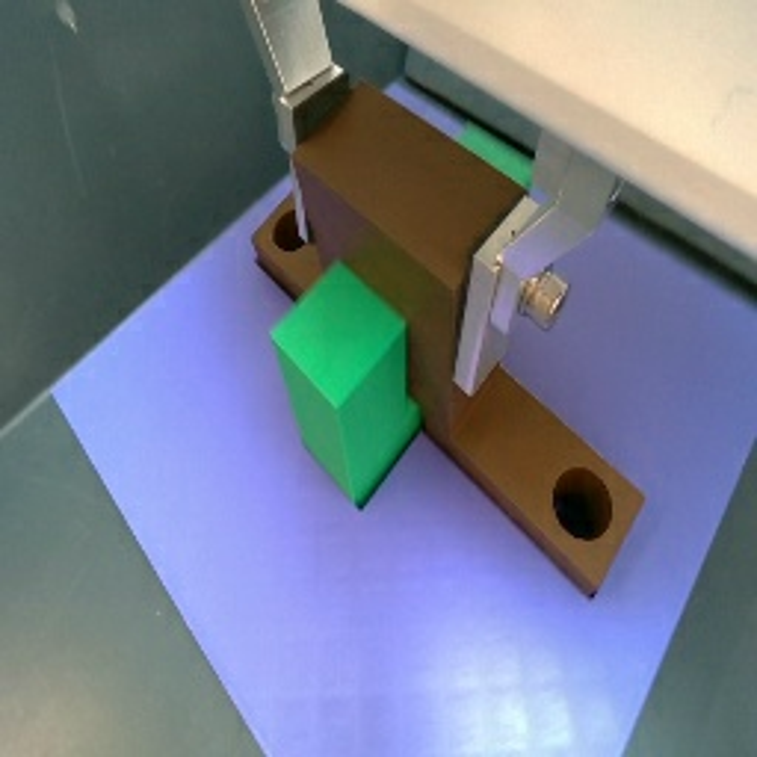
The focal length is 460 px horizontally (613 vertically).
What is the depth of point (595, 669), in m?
0.14
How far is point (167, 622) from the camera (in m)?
0.21
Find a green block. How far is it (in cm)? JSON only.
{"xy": [344, 350], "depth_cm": 13.7}
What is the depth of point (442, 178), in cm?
12.5
